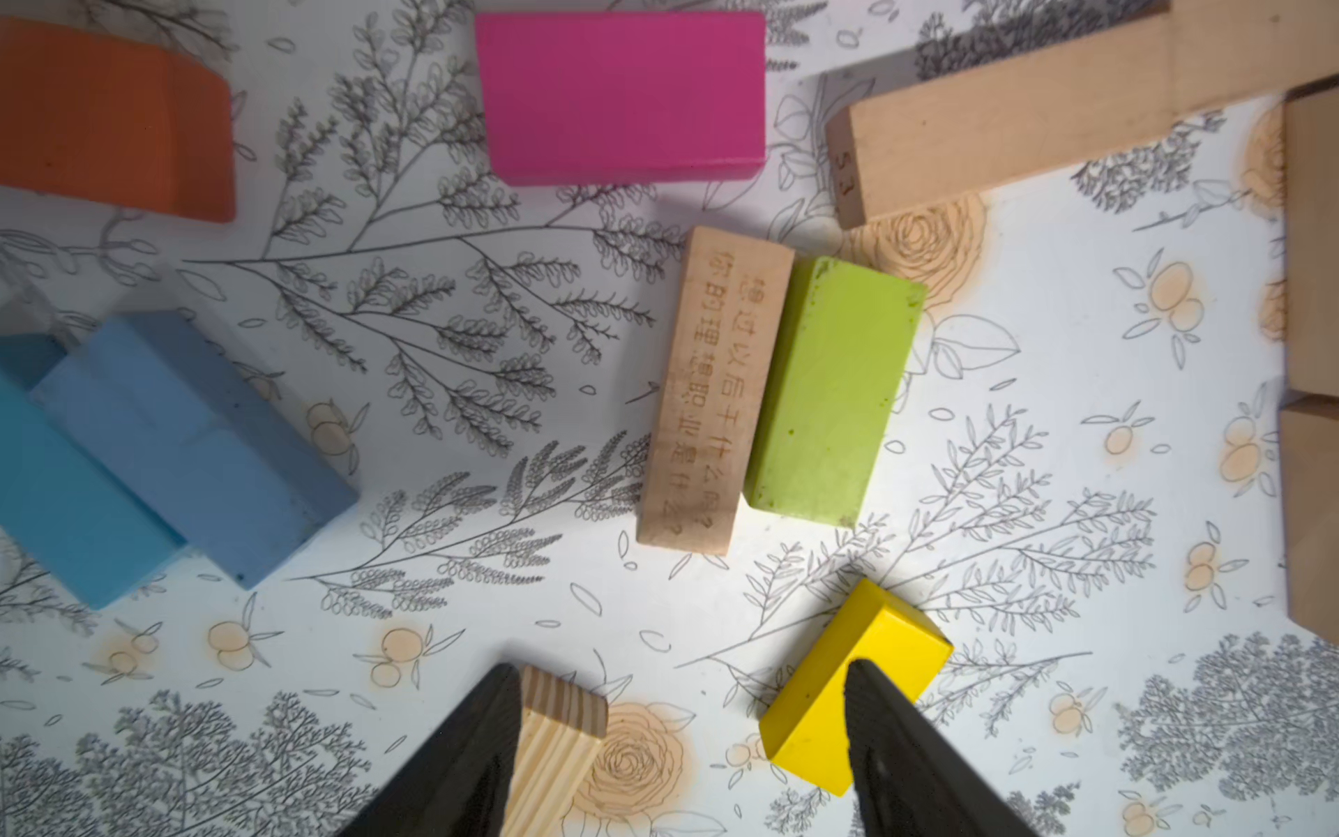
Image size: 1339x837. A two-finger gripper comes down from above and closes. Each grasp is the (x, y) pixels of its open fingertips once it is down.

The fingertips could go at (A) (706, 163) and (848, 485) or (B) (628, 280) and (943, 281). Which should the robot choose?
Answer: B

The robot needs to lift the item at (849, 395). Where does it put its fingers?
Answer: [[615, 377], [903, 435]]

